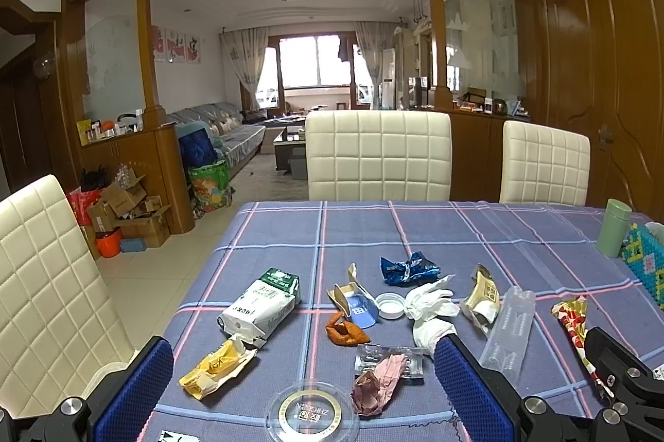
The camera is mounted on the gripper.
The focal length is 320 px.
Q1. Taking the red-yellow wrapper at x=571, y=312 as reference, does the yellow snack wrapper at x=222, y=365 lie to the right or left of it in the picture?
A1. Left.

Q2. To get to the red-yellow wrapper at x=571, y=312, must the blue wrapper at x=414, y=272 move right or left in the picture?
A2. Right.

Q3. Is the yellow snack wrapper at x=222, y=365 less than 20 millimeters in width?
A3. No.

